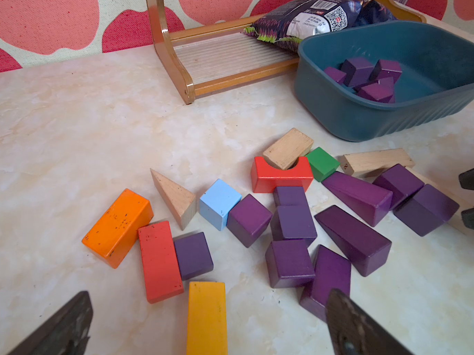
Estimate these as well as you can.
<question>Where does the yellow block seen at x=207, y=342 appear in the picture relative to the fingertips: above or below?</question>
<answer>below</answer>
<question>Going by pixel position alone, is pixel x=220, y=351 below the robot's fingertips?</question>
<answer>yes</answer>
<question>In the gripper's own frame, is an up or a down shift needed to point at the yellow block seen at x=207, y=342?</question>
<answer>down</answer>
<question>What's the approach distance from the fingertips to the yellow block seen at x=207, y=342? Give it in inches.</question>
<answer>1.3 inches</answer>
